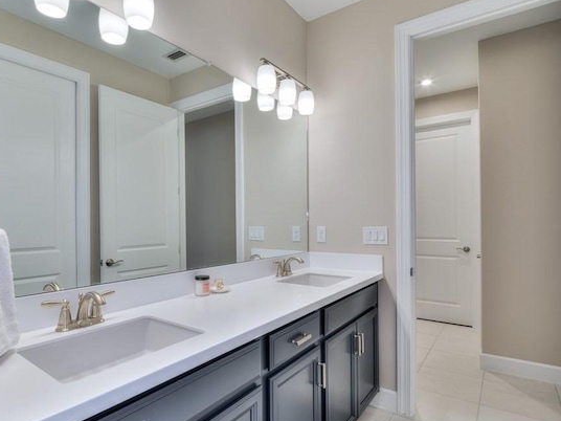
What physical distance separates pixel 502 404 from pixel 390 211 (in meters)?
1.40

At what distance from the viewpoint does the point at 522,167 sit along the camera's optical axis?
2610mm

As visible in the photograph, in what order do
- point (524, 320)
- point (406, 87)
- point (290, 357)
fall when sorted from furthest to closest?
point (524, 320) → point (406, 87) → point (290, 357)

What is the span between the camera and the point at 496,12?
1.94m

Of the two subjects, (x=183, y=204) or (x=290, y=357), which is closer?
(x=290, y=357)

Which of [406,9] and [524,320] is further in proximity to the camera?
[524,320]

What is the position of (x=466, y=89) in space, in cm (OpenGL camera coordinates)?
(193, 126, -374)

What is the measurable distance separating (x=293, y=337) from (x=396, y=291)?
1.06m

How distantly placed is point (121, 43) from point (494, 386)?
3010mm

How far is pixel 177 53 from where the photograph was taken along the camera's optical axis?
1.56 m

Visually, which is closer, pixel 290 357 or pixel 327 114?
pixel 290 357

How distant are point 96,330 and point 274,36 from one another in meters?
1.98

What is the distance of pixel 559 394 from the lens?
2.30 m

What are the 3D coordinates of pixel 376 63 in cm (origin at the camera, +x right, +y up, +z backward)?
(60, 92, -223)

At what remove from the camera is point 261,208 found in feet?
7.04

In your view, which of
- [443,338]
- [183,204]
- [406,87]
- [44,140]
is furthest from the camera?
[443,338]

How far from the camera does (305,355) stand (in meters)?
1.35

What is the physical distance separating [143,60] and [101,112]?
34 centimetres

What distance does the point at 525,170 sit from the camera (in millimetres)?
2601

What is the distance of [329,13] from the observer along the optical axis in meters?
2.45

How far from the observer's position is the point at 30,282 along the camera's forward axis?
103 cm

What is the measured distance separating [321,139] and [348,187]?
398 mm

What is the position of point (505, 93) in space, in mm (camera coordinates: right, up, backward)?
(1666, 865, -2692)
